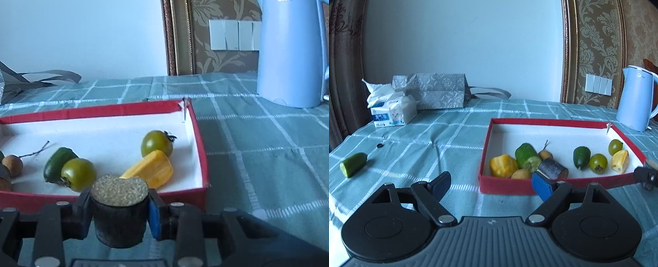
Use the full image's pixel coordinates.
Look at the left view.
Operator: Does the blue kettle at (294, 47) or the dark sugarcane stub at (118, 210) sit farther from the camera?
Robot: The more distant is the blue kettle.
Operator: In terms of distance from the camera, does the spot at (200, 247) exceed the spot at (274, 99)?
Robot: No.
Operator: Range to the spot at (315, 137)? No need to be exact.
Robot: The depth is 31 centimetres.
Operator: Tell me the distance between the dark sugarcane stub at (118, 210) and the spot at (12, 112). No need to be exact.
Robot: Around 48 centimetres, point to point.
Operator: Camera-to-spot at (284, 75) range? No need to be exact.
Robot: Close to 41 centimetres.
